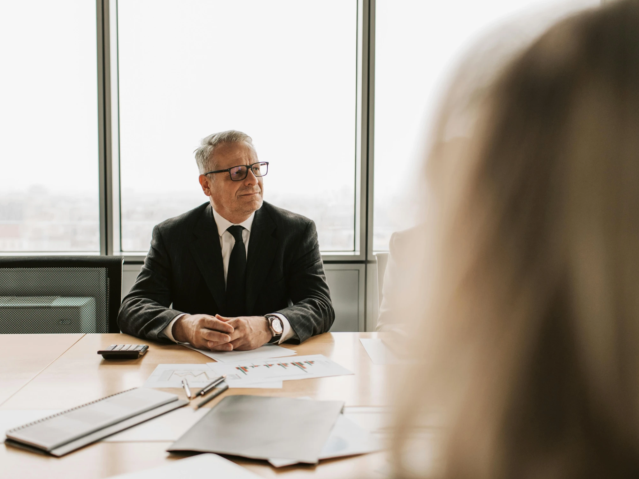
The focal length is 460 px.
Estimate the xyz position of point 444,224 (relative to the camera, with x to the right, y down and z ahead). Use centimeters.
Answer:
(10, -1, 38)

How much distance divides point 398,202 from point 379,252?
98.0 inches

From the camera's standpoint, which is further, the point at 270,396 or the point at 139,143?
the point at 139,143

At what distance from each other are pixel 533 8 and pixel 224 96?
2.88m

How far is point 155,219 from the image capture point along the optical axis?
3.08 m

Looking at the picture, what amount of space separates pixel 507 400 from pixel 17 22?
368cm

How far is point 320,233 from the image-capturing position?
10.3 ft

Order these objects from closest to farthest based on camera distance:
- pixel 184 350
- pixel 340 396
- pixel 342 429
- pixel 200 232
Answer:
pixel 342 429, pixel 340 396, pixel 184 350, pixel 200 232

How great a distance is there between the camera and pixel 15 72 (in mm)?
2959

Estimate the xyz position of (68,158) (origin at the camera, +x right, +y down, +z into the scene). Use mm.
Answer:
(-1643, -531, 2984)

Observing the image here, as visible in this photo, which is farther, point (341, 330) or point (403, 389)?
point (341, 330)

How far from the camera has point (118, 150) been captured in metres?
3.02

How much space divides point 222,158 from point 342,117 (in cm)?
129

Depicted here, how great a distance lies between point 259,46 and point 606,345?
3081 millimetres

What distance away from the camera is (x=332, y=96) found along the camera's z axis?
309 cm

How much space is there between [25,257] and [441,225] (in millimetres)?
1960

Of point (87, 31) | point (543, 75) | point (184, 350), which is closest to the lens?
point (543, 75)

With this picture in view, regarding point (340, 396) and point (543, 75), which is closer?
point (543, 75)

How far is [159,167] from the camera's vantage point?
303 centimetres

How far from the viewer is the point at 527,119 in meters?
0.35

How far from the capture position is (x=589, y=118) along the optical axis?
0.34 metres

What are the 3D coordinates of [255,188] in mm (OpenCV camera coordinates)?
(-284, -225, 2035)

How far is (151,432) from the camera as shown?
0.89 meters
